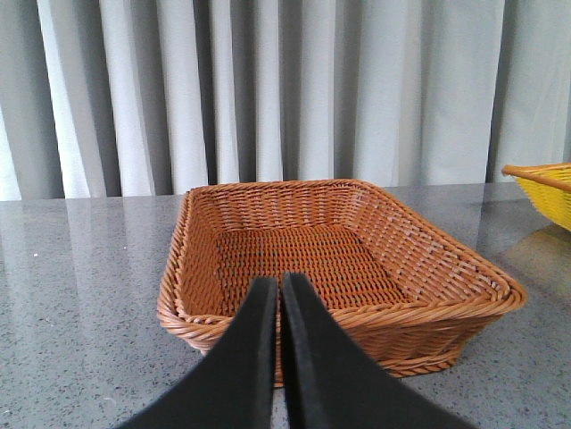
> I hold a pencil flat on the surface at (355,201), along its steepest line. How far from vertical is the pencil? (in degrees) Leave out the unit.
26
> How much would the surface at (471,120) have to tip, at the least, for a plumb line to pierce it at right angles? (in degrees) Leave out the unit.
85
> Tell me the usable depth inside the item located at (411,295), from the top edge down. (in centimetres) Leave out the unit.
5.6
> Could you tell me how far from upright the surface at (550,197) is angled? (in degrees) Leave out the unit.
25
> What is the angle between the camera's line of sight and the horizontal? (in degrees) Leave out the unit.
18
